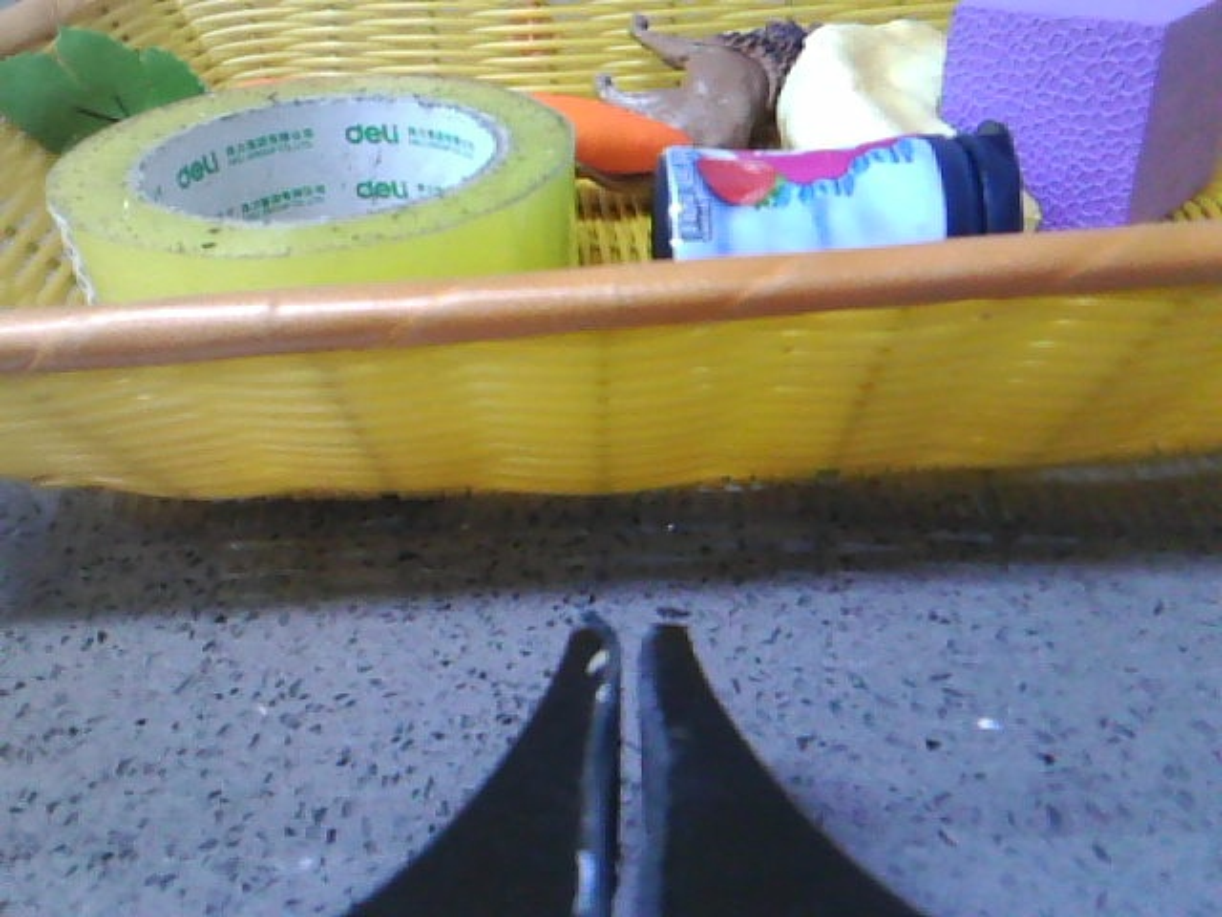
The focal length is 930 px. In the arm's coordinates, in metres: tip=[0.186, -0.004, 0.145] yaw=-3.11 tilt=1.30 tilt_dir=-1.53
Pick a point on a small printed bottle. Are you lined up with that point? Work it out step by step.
Small printed bottle: at (829, 193)
Where the gripper would land if it went straight down: (637, 857)
Gap right in the picture ≈ 0.050 m
Gap up in the picture ≈ 0.121 m
Picture right, in the arm's axes = (cos(yaw), sin(yaw)) = (cos(-3.11), sin(-3.11)) = (-1.000, -0.032)
Picture up, in the arm's axes = (-sin(yaw), cos(yaw)) = (0.032, -1.000)
Move = gap right × picture right + gap up × picture up = 0.050 × (-1.000, -0.032) + 0.121 × (0.032, -1.000) = (-0.046, -0.123) m
Goal = tip + move = (0.186, -0.004) + (-0.046, -0.123) = (0.140, -0.127) m
Length of the move = √((-0.046)² + (-0.123)²) = 0.131 m
Lined up (within 0.02 m)? 0.131 ≥ 0.02, so no
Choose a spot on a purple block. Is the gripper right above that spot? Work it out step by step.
Purple block: at (1079, 98)
Where the gripper would land if it went straight down: (637, 857)
Gap right in the picture ≈ 0.127 m
Gap up in the picture ≈ 0.175 m
Picture right, in the arm's axes = (cos(yaw), sin(yaw)) = (cos(-3.11), sin(-3.11)) = (-1.000, -0.032)
Picture up, in the arm's axes = (-sin(yaw), cos(yaw)) = (0.032, -1.000)
Move = gap right × picture right + gap up × picture up = 0.127 × (-1.000, -0.032) + 0.175 × (0.032, -1.000) = (-0.121, -0.179) m
Goal = tip + move = (0.186, -0.004) + (-0.121, -0.179) = (0.065, -0.183) m
Length of the move = √((-0.121)² + (-0.179)²) = 0.216 m
Lined up (within 0.02 m)? 0.216 ≥ 0.02, so no
